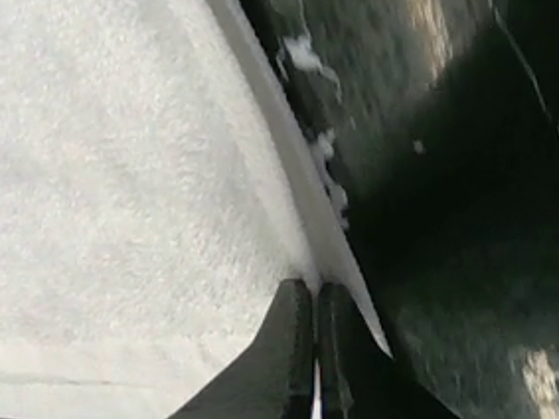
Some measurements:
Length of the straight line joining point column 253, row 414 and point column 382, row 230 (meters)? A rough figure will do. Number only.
0.06
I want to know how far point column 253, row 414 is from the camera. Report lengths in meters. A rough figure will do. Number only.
0.09
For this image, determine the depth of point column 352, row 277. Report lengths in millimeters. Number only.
149
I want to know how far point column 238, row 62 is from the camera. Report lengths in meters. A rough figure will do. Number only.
0.13
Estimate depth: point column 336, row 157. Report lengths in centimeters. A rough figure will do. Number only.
13
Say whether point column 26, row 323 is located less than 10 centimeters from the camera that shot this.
No.
